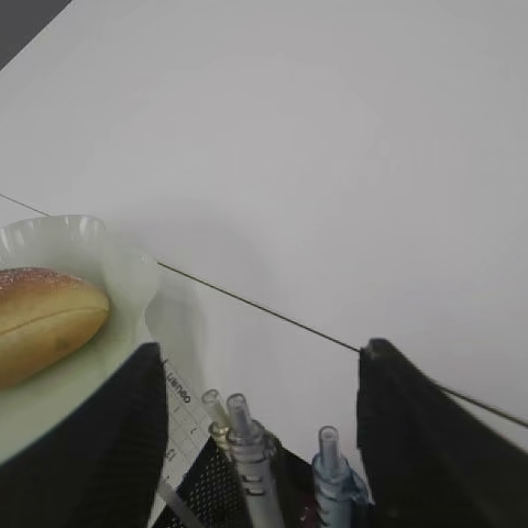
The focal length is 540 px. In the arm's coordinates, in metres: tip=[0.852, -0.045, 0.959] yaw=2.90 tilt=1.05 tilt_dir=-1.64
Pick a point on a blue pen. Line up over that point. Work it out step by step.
Blue pen: at (341, 490)
Where the gripper would land: (357, 493)
Offset right in the image ≈ 0.008 m (measured parallel to the ground, though from here the point appears left of the landing spot)
Offset up in the image ≈ -0.019 m
Image right, in the arm's axes = (cos(yaw), sin(yaw)) = (cos(2.90), sin(2.90)) = (-0.971, 0.239)
Image up, in the arm's axes = (-sin(yaw), cos(yaw)) = (-0.239, -0.971)
Move = offset right · image right + offset up · image up = 0.008 · (-0.971, 0.239) + (-0.019) · (-0.239, -0.971) = (-0.003, 0.020) m
New position = tip + move = (0.852, -0.045) + (-0.003, 0.020) = (0.849, -0.025) m
Length of the move = √((-0.003)² + 0.020²) = 0.02022 m
Lined up to begin with (within 0.02 m)? 0.02022 ≥ 0.02, so no
